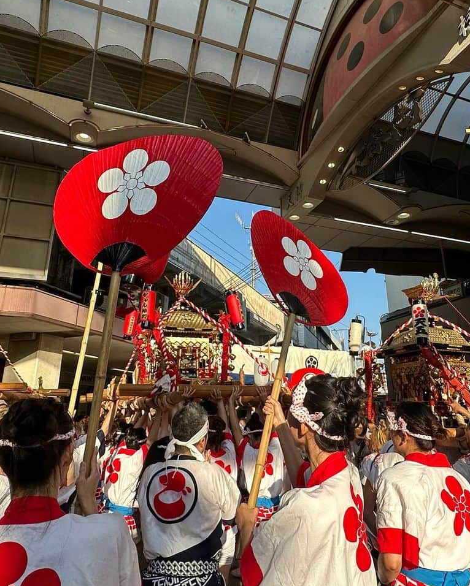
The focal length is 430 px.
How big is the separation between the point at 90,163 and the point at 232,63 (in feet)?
29.4

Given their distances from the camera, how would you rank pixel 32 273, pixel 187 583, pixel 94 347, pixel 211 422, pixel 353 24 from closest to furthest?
pixel 187 583 → pixel 211 422 → pixel 353 24 → pixel 32 273 → pixel 94 347

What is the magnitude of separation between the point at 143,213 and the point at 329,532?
59.4 inches

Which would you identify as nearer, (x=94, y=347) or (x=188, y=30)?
(x=188, y=30)

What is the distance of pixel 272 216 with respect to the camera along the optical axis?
2.55 metres

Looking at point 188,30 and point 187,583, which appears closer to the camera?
point 187,583

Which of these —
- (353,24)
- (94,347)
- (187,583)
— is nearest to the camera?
(187,583)

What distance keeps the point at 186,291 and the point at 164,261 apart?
18.5ft

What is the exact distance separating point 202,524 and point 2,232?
32.1 ft

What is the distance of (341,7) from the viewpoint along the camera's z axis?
29.2ft

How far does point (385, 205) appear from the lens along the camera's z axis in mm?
10960

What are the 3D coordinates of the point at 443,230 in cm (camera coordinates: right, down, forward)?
(616, -188, 1261)

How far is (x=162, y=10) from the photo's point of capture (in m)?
8.84

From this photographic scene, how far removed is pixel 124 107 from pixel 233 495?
907cm

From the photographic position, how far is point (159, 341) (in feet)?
20.5

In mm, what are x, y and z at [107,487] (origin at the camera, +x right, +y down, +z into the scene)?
(-1099, 1671, 3867)

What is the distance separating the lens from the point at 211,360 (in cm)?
939

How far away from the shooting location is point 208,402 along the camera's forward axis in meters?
3.95

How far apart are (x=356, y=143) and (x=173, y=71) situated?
445 centimetres

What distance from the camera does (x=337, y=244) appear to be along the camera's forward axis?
13068mm

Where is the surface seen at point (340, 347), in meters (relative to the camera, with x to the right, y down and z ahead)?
(7.34, 3.75, 30.13)

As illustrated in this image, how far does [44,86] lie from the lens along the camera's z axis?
899 cm

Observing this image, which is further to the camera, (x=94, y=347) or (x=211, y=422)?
(x=94, y=347)
